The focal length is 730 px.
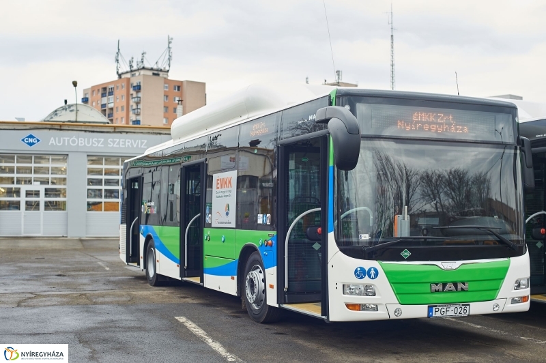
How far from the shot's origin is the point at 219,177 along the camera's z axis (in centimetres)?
1134

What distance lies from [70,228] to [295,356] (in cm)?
2955

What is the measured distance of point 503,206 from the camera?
26.5 ft

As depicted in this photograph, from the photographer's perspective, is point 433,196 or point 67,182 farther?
point 67,182

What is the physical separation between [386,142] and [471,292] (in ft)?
6.16

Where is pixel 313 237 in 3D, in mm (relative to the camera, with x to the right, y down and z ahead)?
(486, 666, 8680)

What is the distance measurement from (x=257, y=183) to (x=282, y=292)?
1646 mm

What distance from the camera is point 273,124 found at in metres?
9.55

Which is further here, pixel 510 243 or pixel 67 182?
pixel 67 182

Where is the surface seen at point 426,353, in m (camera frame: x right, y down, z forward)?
(1.69, 1.88, 7.95)

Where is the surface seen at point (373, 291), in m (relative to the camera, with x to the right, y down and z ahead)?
(1.05, 1.14, 7.53)

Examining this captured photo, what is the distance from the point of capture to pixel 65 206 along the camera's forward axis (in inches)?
1409

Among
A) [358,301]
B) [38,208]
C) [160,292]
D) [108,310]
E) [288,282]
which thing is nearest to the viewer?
[358,301]

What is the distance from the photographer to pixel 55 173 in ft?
117

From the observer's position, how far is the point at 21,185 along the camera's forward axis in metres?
35.3

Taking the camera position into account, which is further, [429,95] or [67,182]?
[67,182]

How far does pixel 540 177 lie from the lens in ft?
34.0

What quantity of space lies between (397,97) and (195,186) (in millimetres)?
5776

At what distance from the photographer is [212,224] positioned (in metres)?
11.5

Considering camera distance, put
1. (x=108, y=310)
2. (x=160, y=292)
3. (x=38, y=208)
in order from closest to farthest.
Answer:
(x=108, y=310)
(x=160, y=292)
(x=38, y=208)

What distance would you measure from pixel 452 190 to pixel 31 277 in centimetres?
1208

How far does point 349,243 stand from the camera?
7.60m

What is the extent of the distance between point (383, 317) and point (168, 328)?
10.6 ft
